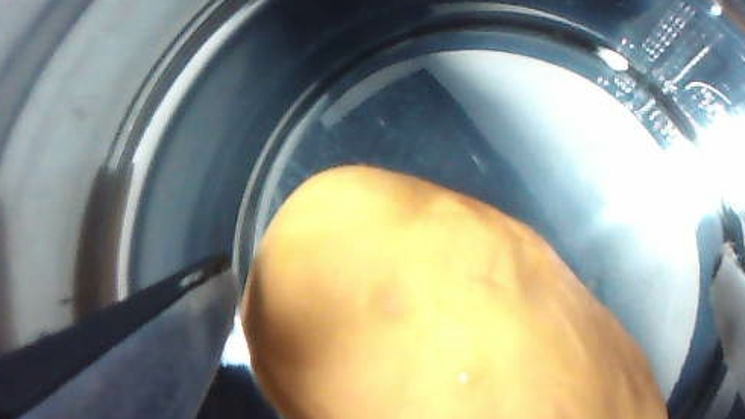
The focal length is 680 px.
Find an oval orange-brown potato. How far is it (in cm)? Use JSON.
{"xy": [422, 331], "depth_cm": 11.4}
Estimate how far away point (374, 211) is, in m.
0.121
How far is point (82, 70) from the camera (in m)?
0.136
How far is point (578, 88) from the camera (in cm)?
20.3
